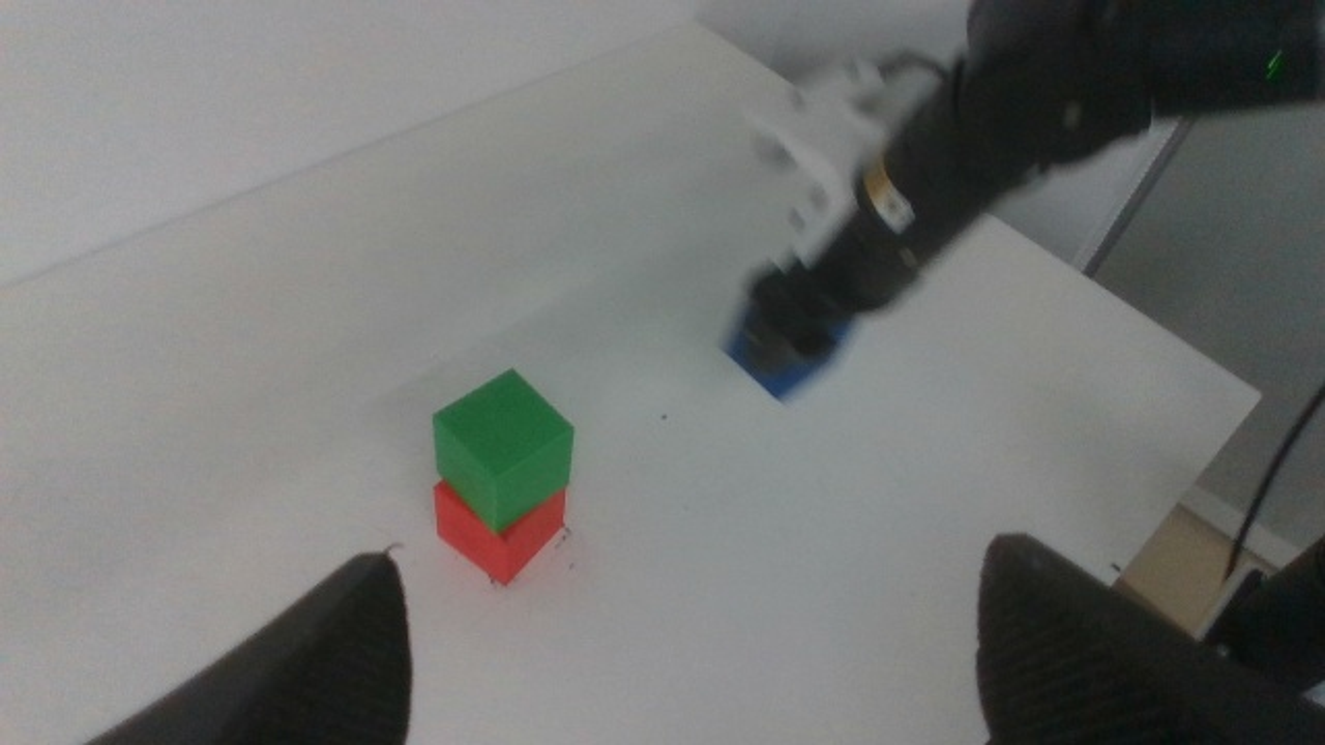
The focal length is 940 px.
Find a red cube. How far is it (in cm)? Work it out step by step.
Location: (504, 549)
Edges: (436, 530), (550, 538)
Size in the image = √((550 - 436)² + (538 - 530)²) = 114 px
True size ≈ 6.2 cm
Distance from the camera = focal length × true size / size in the image = 940 × 6.2 / 114 = 51.1 cm
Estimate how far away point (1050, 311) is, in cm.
72.2
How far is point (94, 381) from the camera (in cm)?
57.9
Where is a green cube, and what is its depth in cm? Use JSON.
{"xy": [504, 435], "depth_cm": 44.5}
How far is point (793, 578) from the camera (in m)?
0.544
